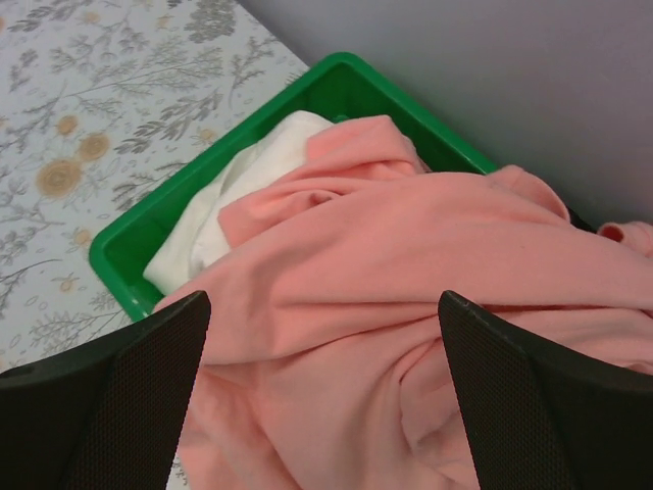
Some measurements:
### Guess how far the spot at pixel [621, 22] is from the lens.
18.3 centimetres.

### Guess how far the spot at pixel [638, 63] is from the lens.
18.9 centimetres.

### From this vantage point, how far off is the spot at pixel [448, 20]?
25.4 centimetres.

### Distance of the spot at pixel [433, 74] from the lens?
29.7 centimetres.

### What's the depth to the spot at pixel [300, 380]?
20.7 centimetres.

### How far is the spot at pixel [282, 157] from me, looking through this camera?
25.4 centimetres.

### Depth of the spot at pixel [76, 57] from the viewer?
39.7 centimetres.

